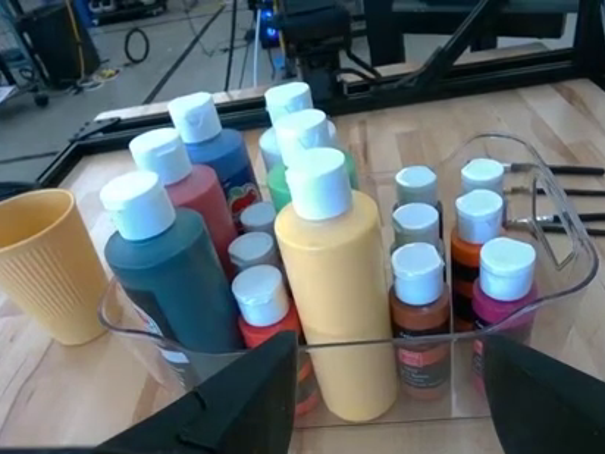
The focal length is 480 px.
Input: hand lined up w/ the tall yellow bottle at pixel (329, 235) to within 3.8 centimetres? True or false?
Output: True.
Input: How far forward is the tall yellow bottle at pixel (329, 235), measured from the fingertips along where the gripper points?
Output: Roughly 10.2 centimetres.
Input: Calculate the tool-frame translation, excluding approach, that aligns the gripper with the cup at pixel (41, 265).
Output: 22.7 centimetres left and 5.6 centimetres down.
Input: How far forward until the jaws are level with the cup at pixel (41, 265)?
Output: Roughly 21.6 centimetres.
